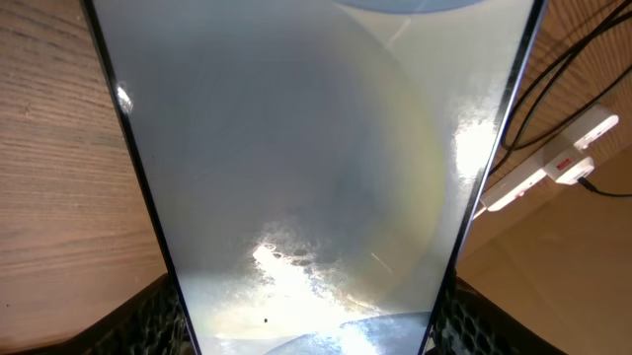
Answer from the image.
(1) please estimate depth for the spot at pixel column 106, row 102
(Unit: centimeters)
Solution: 15.8 centimeters
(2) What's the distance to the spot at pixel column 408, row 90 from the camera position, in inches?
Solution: 2.5 inches
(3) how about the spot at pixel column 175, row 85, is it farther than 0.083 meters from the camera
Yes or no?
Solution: No
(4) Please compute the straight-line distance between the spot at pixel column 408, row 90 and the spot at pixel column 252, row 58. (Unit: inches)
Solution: 1.2 inches
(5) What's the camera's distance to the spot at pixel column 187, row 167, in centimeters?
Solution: 6.9 centimeters
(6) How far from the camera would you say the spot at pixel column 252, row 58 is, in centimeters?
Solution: 5.9 centimeters
